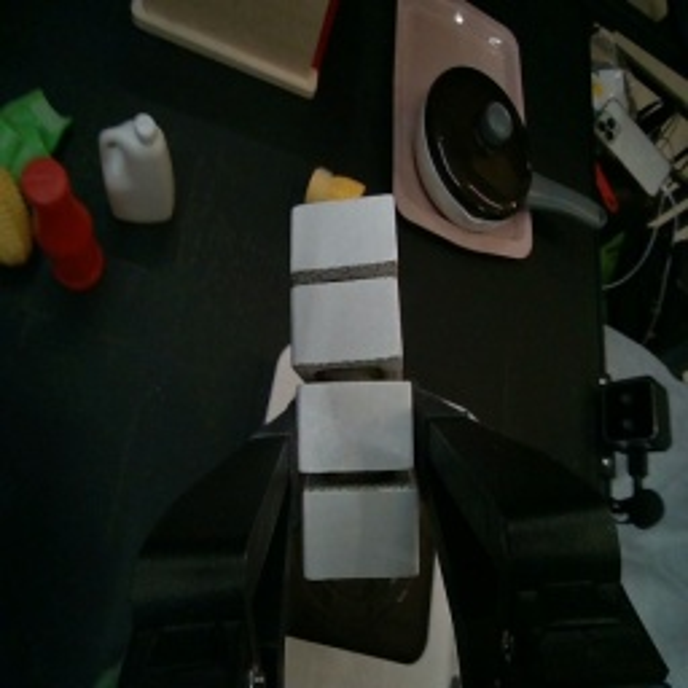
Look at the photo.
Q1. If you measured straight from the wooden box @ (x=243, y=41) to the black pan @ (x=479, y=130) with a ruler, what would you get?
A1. 19.2 cm

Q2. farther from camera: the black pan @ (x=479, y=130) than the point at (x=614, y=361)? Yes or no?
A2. No

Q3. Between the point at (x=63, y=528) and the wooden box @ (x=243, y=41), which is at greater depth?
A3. The wooden box @ (x=243, y=41)

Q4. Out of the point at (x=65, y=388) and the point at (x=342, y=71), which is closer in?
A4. The point at (x=65, y=388)

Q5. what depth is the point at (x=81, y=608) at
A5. 23.1 cm

